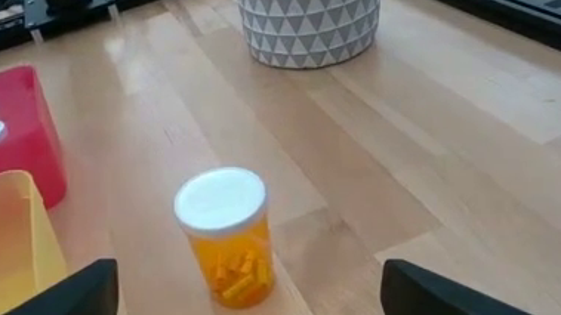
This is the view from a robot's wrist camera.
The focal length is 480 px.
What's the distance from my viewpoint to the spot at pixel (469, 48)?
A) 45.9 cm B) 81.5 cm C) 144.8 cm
A
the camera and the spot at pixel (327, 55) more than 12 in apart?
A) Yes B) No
A
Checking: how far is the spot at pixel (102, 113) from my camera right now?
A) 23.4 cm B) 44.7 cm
B
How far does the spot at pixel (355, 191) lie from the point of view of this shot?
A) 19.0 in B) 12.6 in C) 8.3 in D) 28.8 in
B
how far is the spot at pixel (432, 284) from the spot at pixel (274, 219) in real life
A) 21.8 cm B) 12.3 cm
A
